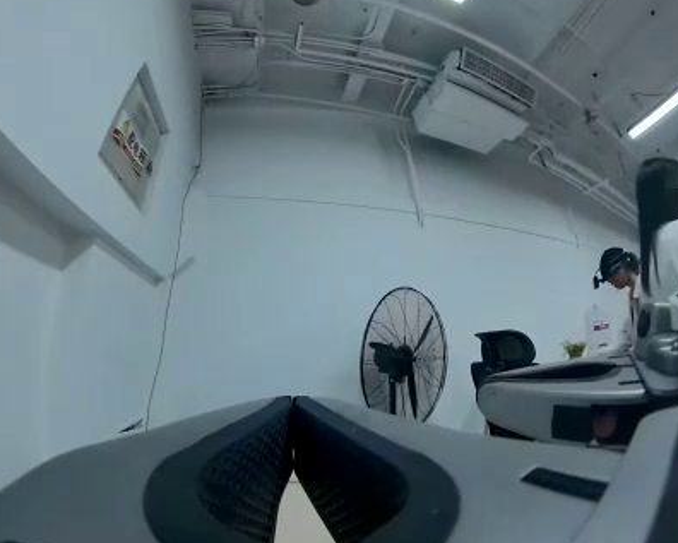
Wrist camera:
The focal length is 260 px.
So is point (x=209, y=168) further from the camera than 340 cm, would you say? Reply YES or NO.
NO

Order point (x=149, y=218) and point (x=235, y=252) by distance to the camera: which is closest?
Point (x=149, y=218)

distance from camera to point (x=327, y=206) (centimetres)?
197 cm

